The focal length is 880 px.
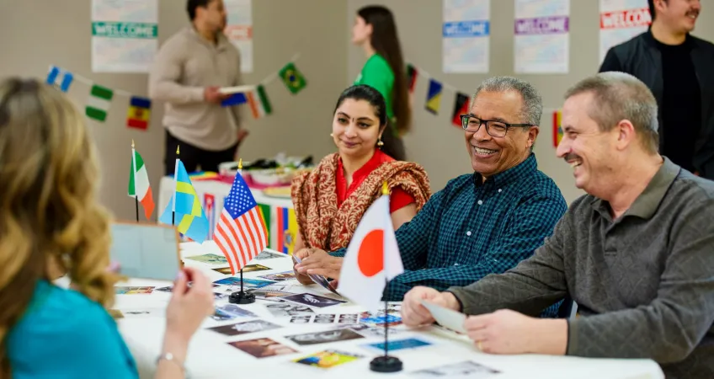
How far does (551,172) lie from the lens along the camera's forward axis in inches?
219

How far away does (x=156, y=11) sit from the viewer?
20.8ft

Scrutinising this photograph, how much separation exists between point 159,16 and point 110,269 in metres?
5.03

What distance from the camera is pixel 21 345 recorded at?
1323 millimetres

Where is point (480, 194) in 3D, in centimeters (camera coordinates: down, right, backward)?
(2, 37, -262)

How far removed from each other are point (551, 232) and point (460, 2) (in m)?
3.93

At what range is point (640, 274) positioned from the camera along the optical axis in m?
1.91

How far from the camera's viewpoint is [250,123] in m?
6.89

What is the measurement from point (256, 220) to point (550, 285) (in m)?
0.83

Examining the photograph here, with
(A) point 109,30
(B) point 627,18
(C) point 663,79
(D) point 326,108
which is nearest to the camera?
(C) point 663,79

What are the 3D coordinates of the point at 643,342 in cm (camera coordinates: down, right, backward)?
(31, 58, -178)

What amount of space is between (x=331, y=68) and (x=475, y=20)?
1.62 meters

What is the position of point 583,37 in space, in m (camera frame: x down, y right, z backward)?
(-0.91, 1.36, -5.30)

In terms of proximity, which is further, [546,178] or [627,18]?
[627,18]

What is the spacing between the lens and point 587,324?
1.80 meters

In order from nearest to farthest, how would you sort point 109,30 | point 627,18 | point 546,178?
point 546,178 < point 627,18 < point 109,30

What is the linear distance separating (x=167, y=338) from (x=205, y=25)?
4.35 metres

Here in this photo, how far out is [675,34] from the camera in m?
3.88

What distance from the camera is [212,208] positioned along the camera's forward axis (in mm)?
4652

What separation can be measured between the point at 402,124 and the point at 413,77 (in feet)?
4.84

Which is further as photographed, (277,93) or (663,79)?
(277,93)

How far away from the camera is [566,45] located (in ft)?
17.7

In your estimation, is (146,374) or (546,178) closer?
(146,374)
